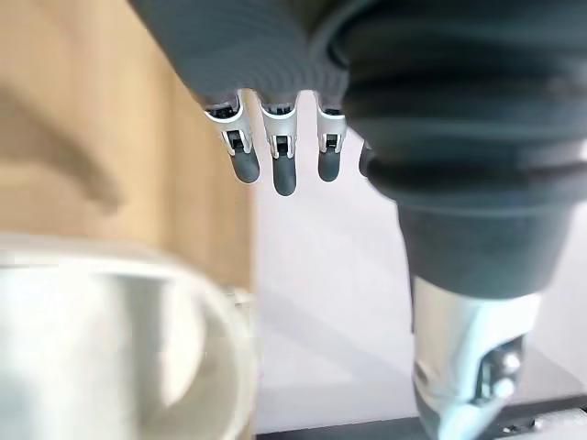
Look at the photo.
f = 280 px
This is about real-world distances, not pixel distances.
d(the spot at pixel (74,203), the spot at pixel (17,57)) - 61 mm
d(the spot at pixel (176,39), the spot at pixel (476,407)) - 109 mm
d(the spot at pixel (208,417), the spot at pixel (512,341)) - 104 mm
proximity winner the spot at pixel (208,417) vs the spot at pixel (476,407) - the spot at pixel (476,407)
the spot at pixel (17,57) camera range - 94 mm
